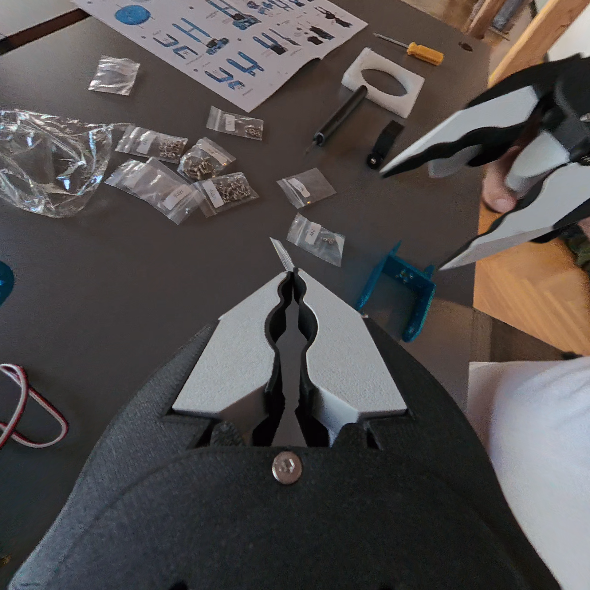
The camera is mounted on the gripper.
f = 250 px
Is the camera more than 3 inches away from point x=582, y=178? Yes
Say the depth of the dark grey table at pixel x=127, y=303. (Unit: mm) The depth is 196 millimeters.
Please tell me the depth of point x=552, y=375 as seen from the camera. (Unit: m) The depth is 0.248 meters.
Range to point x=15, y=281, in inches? Roughly 7.3 inches.
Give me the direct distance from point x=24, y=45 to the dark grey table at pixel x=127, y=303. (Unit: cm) Best guess: 36.1 centimeters.
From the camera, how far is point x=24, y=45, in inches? Around 11.3 inches.
